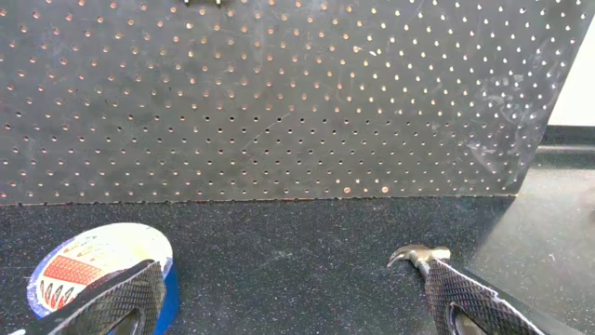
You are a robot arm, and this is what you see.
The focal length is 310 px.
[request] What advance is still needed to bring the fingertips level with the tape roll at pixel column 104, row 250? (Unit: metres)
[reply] Around 0.115 metres forward.
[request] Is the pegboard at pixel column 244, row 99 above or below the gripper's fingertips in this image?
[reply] In the image, the pegboard at pixel column 244, row 99 is above the gripper's fingertips.
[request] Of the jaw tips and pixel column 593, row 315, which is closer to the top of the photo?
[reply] The jaw tips are closer to the top edge than pixel column 593, row 315.
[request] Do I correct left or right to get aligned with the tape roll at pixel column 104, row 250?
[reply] Left.
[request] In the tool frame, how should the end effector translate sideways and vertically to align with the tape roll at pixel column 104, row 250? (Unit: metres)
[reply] It's 0.163 metres left and 0.106 metres down.
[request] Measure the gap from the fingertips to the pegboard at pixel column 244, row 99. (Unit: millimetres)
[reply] approx 249 millimetres
